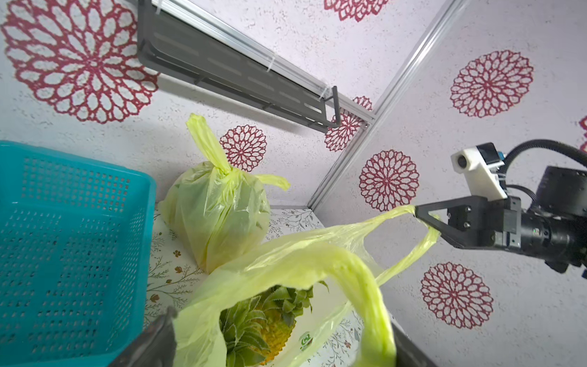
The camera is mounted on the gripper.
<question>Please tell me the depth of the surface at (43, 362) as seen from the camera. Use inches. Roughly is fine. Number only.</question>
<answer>8</answer>
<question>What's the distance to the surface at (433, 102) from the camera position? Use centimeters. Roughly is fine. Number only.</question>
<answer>80</answer>
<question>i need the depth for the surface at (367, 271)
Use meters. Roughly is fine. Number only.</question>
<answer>0.08</answer>
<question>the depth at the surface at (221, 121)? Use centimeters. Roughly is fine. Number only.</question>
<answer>57</answer>
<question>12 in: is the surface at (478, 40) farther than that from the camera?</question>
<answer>yes</answer>
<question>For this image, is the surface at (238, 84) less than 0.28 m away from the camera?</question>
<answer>no</answer>
